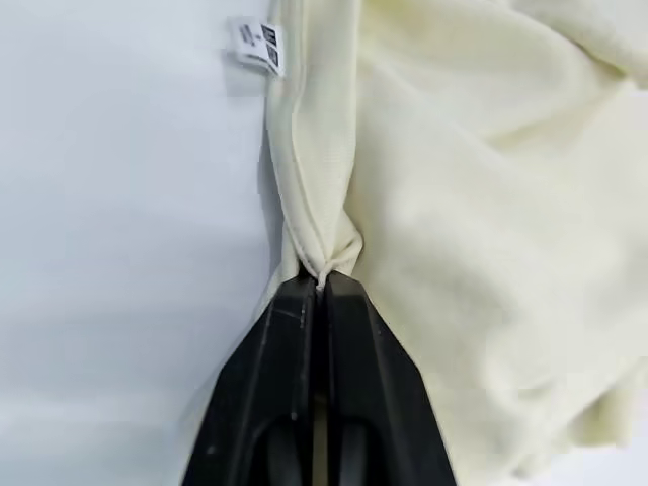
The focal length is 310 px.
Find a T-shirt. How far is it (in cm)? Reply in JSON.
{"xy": [477, 204], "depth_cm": 10.3}
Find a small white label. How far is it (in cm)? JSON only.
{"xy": [257, 42], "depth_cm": 9.4}
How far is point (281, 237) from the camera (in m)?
0.095
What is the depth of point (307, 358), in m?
0.061
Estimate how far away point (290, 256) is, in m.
0.091
